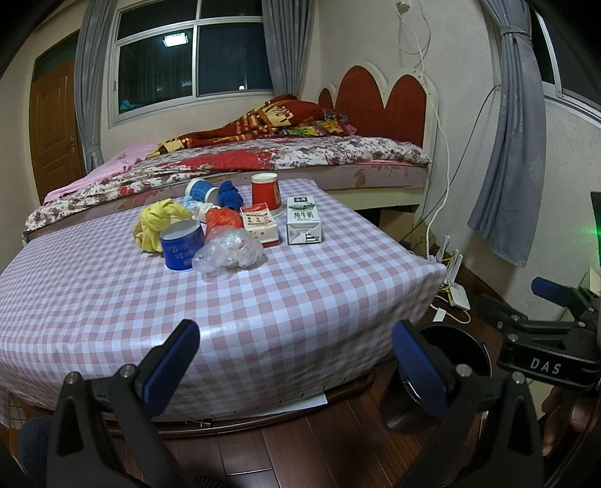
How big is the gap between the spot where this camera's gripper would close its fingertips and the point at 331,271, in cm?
17.4

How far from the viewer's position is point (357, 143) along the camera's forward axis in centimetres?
84.9

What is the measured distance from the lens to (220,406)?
29.1 centimetres

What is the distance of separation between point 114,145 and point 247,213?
212.8 centimetres

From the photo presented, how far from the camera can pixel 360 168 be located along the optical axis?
0.834 meters

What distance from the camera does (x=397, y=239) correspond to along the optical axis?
1.115 metres

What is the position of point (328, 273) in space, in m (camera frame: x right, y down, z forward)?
(0.044, 0.022, 0.296)

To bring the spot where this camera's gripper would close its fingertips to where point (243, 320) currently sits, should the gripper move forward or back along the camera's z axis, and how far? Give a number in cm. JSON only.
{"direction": "forward", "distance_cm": 10.5}

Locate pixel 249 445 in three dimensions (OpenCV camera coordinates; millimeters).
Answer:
(-107, 460, 409)

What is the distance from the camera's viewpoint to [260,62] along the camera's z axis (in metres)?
1.604

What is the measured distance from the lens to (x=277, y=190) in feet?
1.463

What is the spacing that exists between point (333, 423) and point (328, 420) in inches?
0.53

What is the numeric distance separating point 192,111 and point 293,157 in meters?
1.591

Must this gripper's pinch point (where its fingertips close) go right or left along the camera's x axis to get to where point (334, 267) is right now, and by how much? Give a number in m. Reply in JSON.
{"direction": "right", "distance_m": 0.055}

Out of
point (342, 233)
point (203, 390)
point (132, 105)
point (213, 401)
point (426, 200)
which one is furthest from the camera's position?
point (132, 105)

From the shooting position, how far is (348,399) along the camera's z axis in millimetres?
523

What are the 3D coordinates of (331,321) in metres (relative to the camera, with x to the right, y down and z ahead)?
(0.044, 0.076, 0.257)

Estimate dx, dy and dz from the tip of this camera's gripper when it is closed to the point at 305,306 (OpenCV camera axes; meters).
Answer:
(0.013, 0.021, 0.121)

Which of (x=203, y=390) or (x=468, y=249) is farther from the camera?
(x=468, y=249)

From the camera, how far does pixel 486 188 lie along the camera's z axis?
0.575m

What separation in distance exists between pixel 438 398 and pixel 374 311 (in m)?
0.226

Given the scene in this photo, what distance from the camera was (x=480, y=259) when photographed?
0.796 metres

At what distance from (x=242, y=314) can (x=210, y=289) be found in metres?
0.066

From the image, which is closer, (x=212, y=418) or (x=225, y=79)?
(x=212, y=418)

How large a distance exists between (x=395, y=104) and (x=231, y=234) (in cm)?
126.5

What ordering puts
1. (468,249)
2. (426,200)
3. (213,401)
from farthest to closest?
(426,200), (468,249), (213,401)

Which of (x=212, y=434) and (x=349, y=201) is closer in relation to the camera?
(x=212, y=434)
